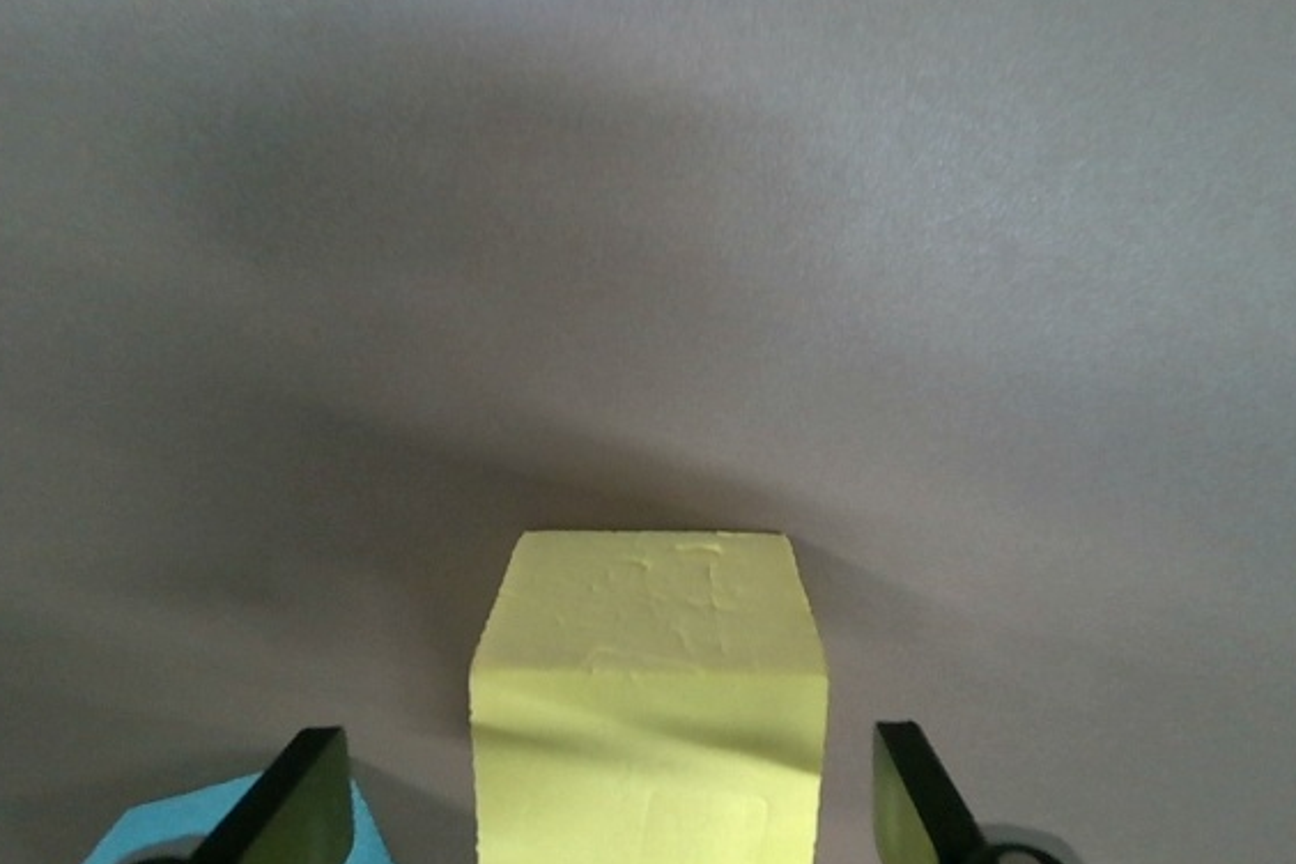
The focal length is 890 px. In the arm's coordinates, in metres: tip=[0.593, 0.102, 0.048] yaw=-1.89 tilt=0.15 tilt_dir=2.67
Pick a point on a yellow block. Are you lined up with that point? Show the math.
Yellow block: at (653, 690)
Spot straight below the gripper: (613, 736)
Error right in the image ≈ 0.009 m
Error up in the image ≈ 0.015 m
Image right, in the arm's axes = (cos(yaw), sin(yaw)) = (cos(-1.89), sin(-1.89)) = (-0.314, -0.949)
Image up, in the arm's axes = (-sin(yaw), cos(yaw)) = (0.949, -0.314)
Move = error right × image right + error up × image up = 0.009 × (-0.314, -0.949) + 0.015 × (0.949, -0.314) = (0.011, -0.013) m
Goal = tip + move = (0.593, 0.102) + (0.011, -0.013) = (0.604, 0.089) m
Length of the move = √(0.011² + (-0.013)²) = 0.017 m
Lined up (within 0.02 m)? 0.017 < 0.02, so yes
